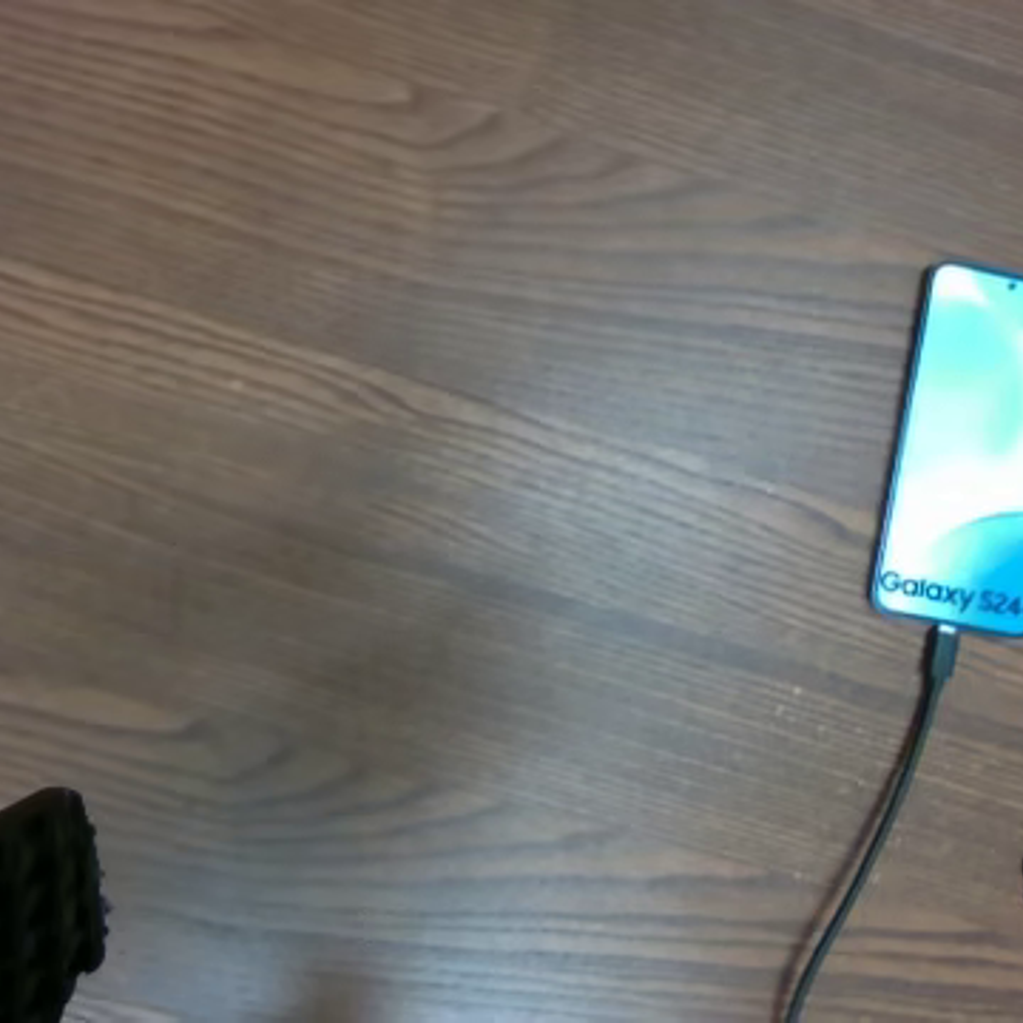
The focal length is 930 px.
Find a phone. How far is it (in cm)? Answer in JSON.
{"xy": [1004, 322], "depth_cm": 40.4}
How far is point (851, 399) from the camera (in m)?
0.407
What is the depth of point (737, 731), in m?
0.402
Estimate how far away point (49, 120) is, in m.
0.383
